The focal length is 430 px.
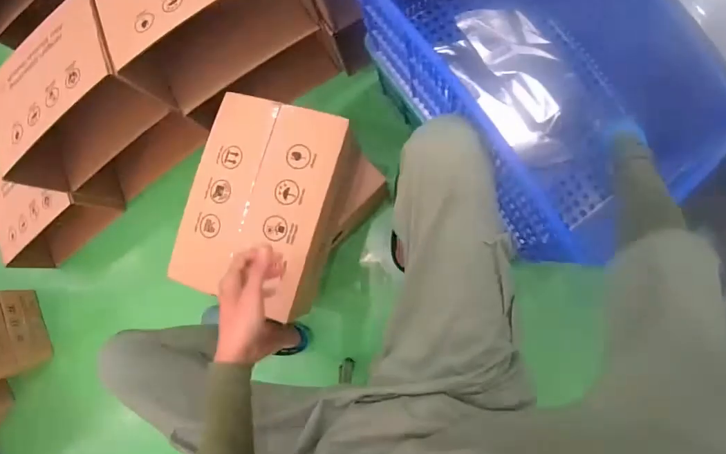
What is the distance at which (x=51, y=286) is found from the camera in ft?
3.812

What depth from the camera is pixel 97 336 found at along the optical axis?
1.078 metres

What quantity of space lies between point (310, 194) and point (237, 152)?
15.6cm

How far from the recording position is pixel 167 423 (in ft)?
1.750

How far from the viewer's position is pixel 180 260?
2.432 ft

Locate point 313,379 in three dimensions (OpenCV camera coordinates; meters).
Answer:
(-0.116, 0.356, 0.950)

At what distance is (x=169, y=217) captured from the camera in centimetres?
114.7

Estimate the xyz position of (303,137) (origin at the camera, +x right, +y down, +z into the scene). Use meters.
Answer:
(-0.103, -0.154, 0.719)

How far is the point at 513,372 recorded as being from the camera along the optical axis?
0.534m

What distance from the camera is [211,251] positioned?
72.9 centimetres

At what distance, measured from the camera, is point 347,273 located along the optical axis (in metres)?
1.068

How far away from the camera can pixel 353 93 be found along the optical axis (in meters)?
1.299

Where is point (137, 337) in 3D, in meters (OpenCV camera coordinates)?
(-0.336, 0.165, 0.556)
